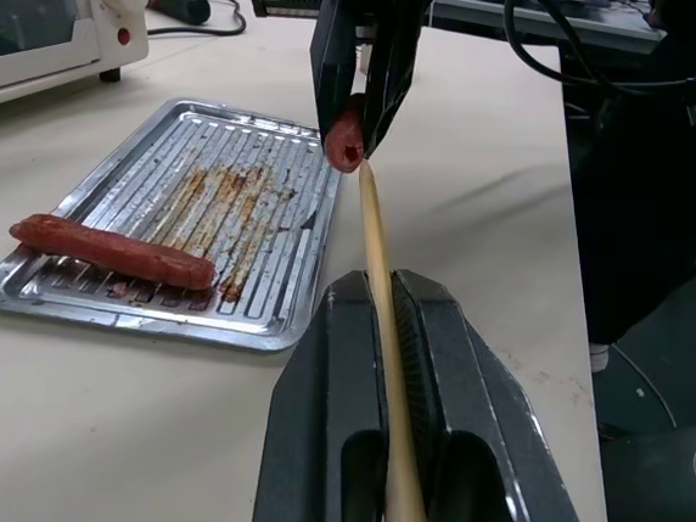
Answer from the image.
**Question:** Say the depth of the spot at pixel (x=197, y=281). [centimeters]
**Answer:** It's about 22 cm away.

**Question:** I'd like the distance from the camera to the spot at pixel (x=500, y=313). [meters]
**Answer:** 0.24 m or so.

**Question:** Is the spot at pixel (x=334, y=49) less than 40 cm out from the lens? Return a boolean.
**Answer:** True

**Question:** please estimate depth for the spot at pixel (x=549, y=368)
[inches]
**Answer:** It's about 9 in away.

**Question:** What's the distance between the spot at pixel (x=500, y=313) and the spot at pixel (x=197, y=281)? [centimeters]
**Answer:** Best guess: 15 cm.

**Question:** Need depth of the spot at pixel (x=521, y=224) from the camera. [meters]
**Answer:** It's roughly 0.32 m from the lens.

